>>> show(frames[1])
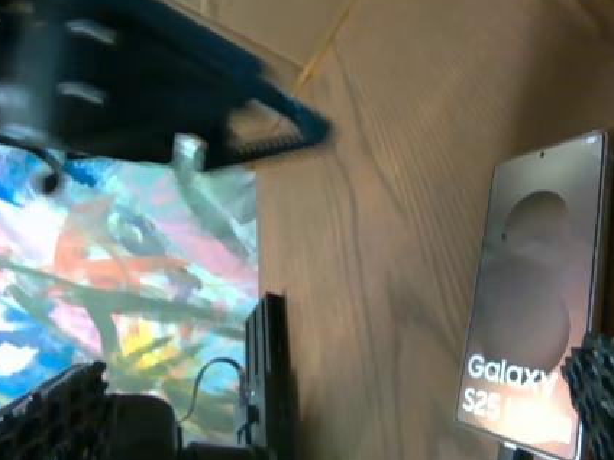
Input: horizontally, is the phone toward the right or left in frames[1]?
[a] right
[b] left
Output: a
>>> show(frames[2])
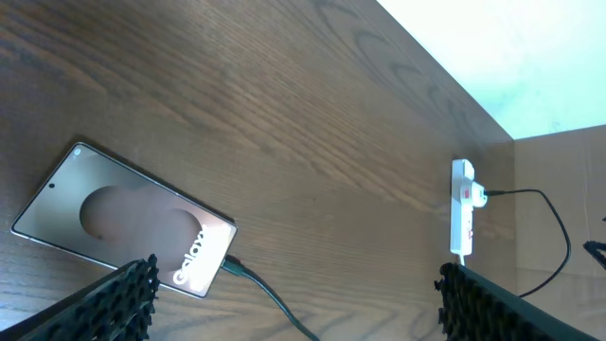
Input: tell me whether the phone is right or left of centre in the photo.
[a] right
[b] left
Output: b
